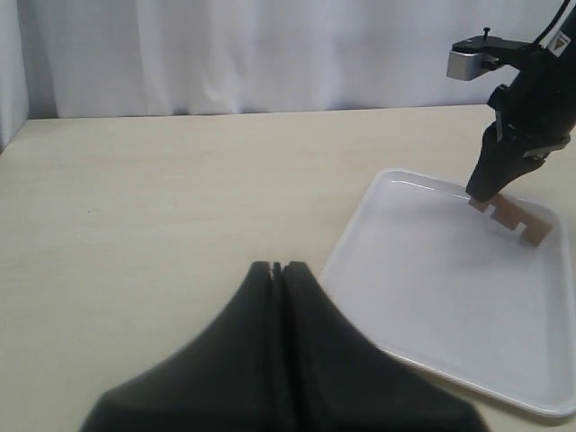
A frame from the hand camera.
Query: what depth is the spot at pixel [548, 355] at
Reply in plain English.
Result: 12.3 inches.
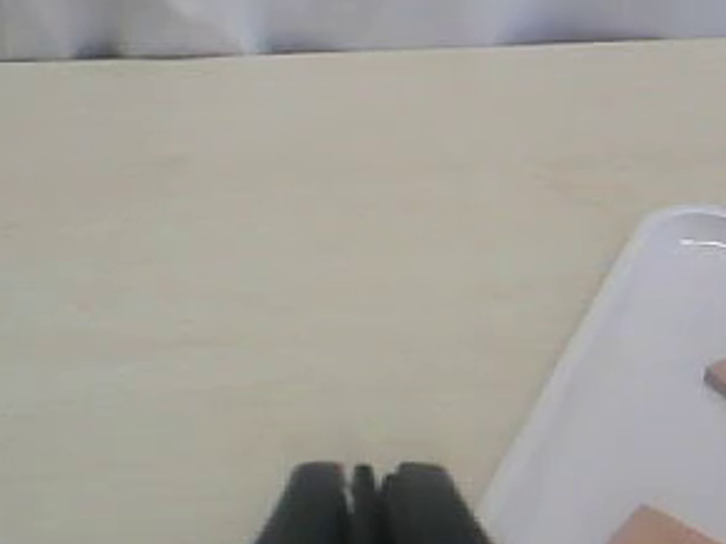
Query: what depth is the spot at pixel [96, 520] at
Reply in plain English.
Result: 15.0 inches.
